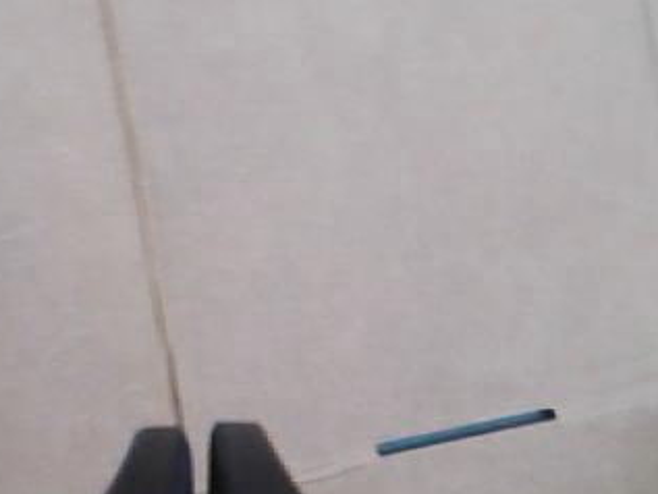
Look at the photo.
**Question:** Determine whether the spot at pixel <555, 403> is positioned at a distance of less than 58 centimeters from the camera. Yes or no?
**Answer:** yes

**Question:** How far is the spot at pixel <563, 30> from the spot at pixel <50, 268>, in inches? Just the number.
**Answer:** 6.9

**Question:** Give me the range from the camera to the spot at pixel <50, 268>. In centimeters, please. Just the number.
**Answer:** 25.7

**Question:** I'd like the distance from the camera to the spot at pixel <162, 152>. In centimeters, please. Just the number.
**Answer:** 27.2

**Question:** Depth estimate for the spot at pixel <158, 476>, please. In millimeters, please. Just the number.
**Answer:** 100

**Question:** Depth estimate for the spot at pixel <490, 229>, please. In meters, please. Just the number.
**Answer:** 0.315

